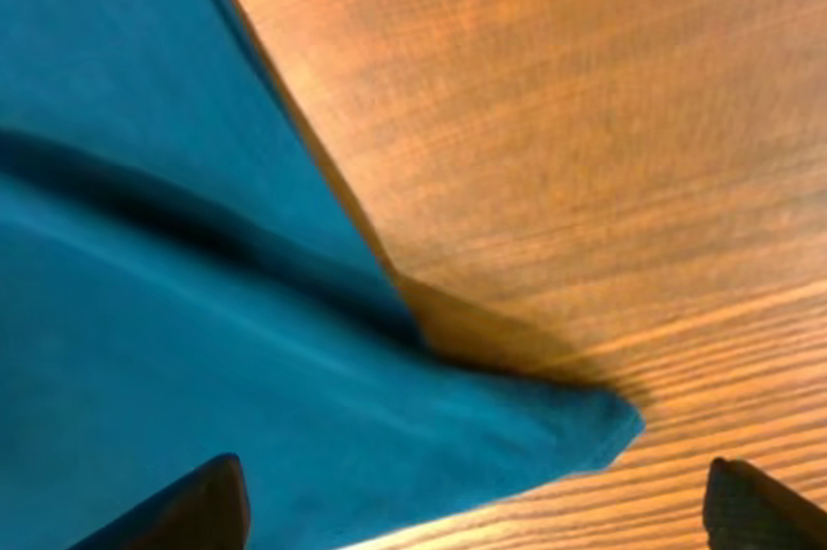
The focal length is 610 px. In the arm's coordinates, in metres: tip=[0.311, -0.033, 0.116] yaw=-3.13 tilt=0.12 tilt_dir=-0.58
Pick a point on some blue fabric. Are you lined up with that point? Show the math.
Blue fabric: at (149, 313)
Where the gripper would land: (528, 232)
Error right in the image ≈ -0.152 m
Error up in the image ≈ -0.042 m
Image right, in the arm's axes = (cos(yaw), sin(yaw)) = (cos(-3.13), sin(-3.13)) = (-1.000, -0.012)
Image up, in the arm's axes = (-sin(yaw), cos(yaw)) = (0.012, -1.000)
Move = error right · image right + error up · image up = -0.152 · (-1.000, -0.012) + (-0.042) · (0.012, -1.000) = (0.151, 0.044) m
Goal = tip + move = (0.311, -0.033) + (0.151, 0.044) = (0.462, 0.011) m
Length of the move = √(0.151² + 0.044²) = 0.157 m
Lined up (within 0.02 m)? 0.157 ≥ 0.02, so no
